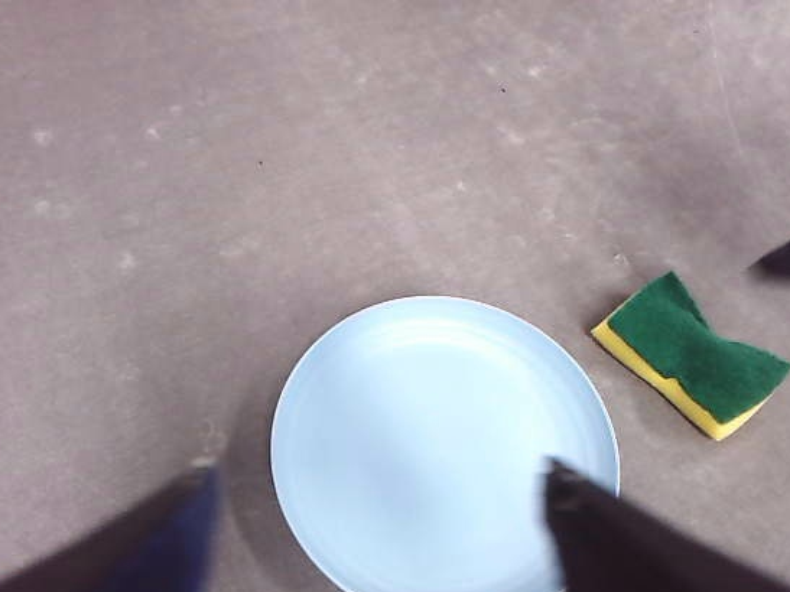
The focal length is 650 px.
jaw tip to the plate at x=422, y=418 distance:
27 cm
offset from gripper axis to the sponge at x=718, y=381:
right 21 cm / down 9 cm
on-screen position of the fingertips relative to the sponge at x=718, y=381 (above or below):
below
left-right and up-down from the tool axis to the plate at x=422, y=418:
right 3 cm / down 11 cm
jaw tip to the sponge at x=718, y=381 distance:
34 cm
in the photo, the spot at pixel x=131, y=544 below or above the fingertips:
below
